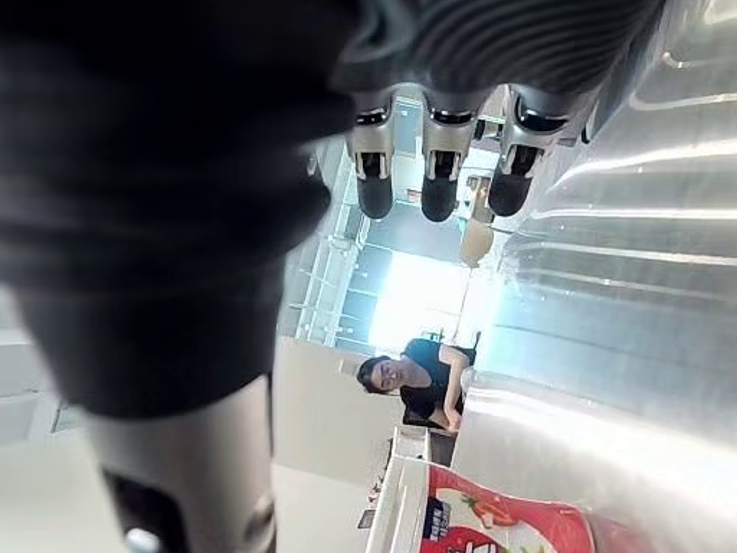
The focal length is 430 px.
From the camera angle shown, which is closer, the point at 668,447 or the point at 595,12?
the point at 595,12

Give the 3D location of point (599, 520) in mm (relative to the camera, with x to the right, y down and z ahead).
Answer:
(111, 118, 203)

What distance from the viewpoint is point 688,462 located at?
0.510 ft

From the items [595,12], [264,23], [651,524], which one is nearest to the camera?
[264,23]

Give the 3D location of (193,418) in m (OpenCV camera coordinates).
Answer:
(-0.025, 0.020, 0.062)

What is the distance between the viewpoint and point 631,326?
0.237m

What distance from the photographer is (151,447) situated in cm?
6.2

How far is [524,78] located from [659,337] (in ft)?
0.549

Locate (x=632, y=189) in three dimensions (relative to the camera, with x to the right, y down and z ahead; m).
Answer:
(0.173, -0.057, 0.286)

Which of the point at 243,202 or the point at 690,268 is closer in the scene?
the point at 243,202

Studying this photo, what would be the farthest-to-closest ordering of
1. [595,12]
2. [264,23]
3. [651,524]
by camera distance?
[651,524], [595,12], [264,23]

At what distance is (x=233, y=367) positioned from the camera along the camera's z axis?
0.205 feet

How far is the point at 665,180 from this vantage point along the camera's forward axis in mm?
244

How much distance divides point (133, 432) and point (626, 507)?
21.0 centimetres

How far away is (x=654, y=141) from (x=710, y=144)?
0.071 m

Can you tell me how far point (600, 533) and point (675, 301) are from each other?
0.372 feet

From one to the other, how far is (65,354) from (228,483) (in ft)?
0.100

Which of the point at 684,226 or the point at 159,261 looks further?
the point at 684,226

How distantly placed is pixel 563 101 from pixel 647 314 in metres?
0.161

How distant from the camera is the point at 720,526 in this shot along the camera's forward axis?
13.1 centimetres

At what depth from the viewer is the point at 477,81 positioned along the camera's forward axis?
0.315 feet

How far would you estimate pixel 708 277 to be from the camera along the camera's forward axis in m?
0.179

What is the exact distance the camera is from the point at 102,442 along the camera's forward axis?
63 mm
